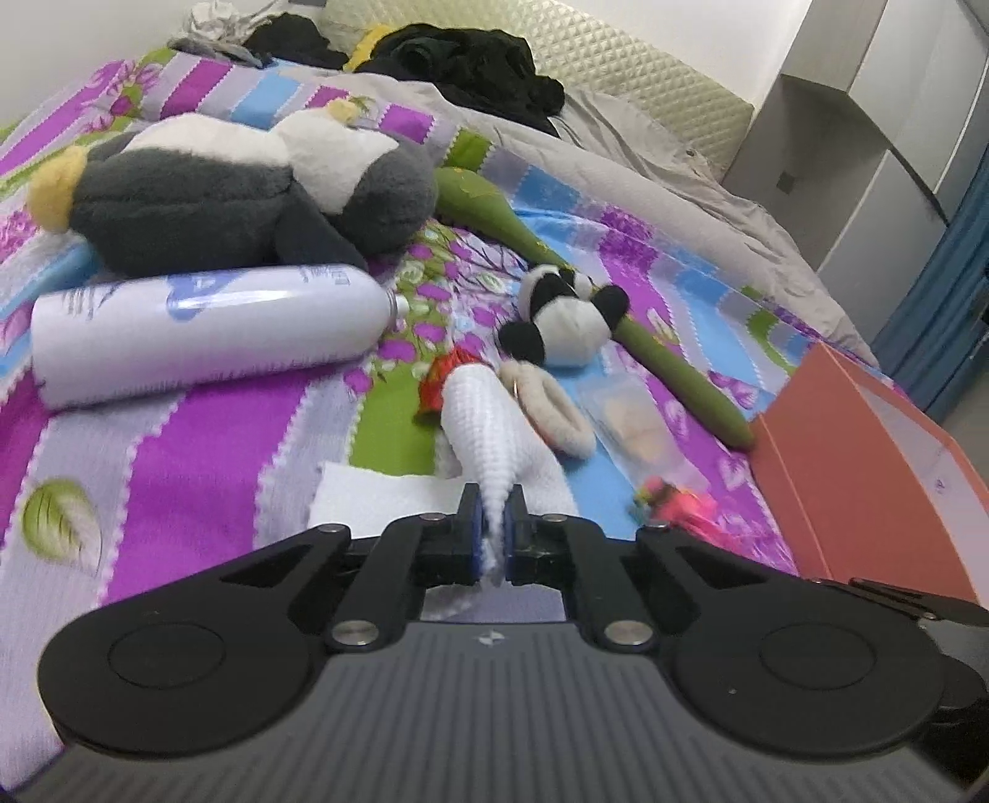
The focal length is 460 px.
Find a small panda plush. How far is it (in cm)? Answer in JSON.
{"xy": [568, 319], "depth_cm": 32.7}
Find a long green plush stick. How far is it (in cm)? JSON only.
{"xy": [471, 202], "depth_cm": 46.5}
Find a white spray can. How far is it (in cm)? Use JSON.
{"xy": [149, 335], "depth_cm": 17.3}
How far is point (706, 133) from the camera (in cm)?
161.1
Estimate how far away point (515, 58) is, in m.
0.819
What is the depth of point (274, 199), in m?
0.259
